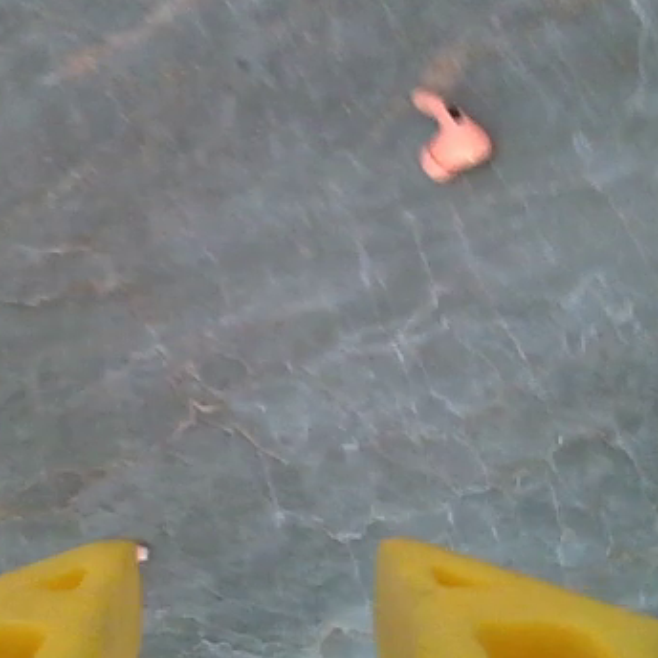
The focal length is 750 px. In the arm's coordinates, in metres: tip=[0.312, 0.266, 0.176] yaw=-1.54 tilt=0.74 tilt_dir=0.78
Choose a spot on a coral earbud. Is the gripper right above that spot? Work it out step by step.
Coral earbud: at (452, 138)
Where the gripper would land: (535, 432)
Offset right in the image: about -0.020 m
Offset up in the image: about 0.092 m
Image right, in the arm's axes = (cos(yaw), sin(yaw)) = (cos(-1.54), sin(-1.54)) = (0.031, -1.000)
Image up, in the arm's axes = (-sin(yaw), cos(yaw)) = (1.000, 0.031)
Move = offset right * image right + offset up * image up = -0.020 * (0.031, -1.000) + 0.092 * (1.000, 0.031) = (0.091, 0.023) m
New position = tip + move = (0.312, 0.266) + (0.091, 0.023) = (0.403, 0.289) m
Distance to move = sqrt(0.091^2 + 0.023^2) = 0.094 m
Lined up (within 0.02 m)? 0.094 >= 0.02, so no
